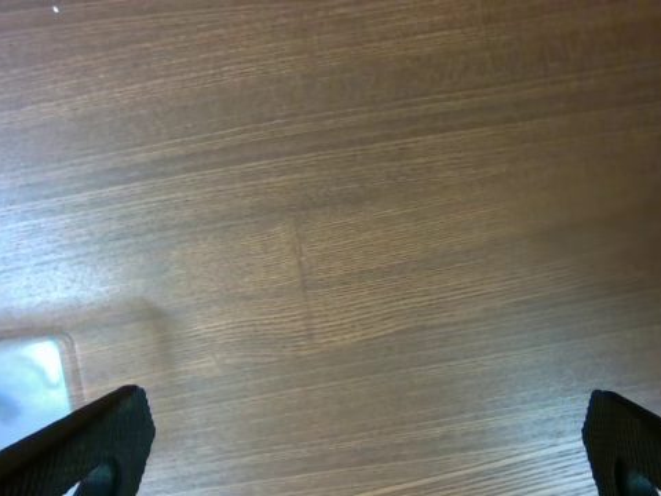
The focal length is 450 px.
**Question:** How far away from the viewer does the point at (603, 177) sit? Tell me briefly.
**Answer:** The point at (603, 177) is at a depth of 32.6 centimeters.

**Question:** So how far away from us is the point at (117, 228) in this picture? Tell me briefly.
**Answer:** The point at (117, 228) is at a depth of 33.9 centimeters.

**Question:** How far is the point at (33, 353) from where the picture was taken? Tell me briefly.
**Answer:** From the viewpoint of this photo, the point at (33, 353) is 34.7 centimeters away.

**Question:** Let me know the depth of the point at (216, 374). Tell me briefly.
**Answer:** Relative to the camera, the point at (216, 374) sits at a depth of 34.4 centimeters.

**Question:** From where this photo was taken, how far away is the point at (167, 440)? Tell me briefly.
**Answer:** The range from the camera to the point at (167, 440) is 34.8 centimeters.

**Question:** What's the z-distance of the point at (186, 229) from the camera? Tell me briefly.
**Answer:** The distance from the camera to the point at (186, 229) is 33.8 centimeters.

**Question:** Depth estimate for the point at (479, 442), please. Tell me briefly.
**Answer:** Seen from the camera, the point at (479, 442) lies at a depth of 34.2 centimeters.

